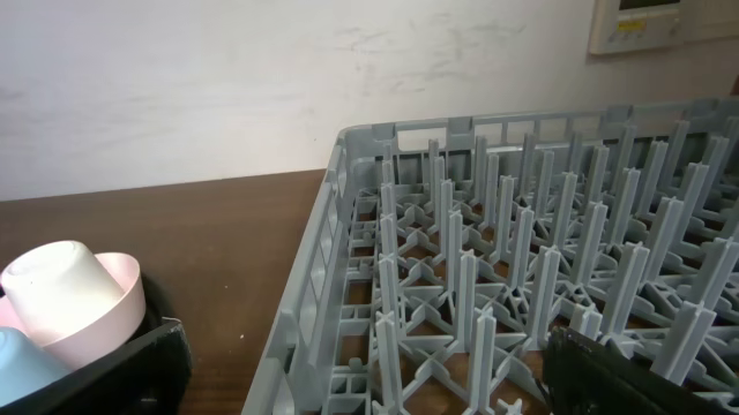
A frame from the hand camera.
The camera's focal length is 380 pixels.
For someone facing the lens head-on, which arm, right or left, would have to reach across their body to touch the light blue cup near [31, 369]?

Left

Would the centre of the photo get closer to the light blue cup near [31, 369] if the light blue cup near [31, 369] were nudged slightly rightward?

Yes

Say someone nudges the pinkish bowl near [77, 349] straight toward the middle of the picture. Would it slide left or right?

Right

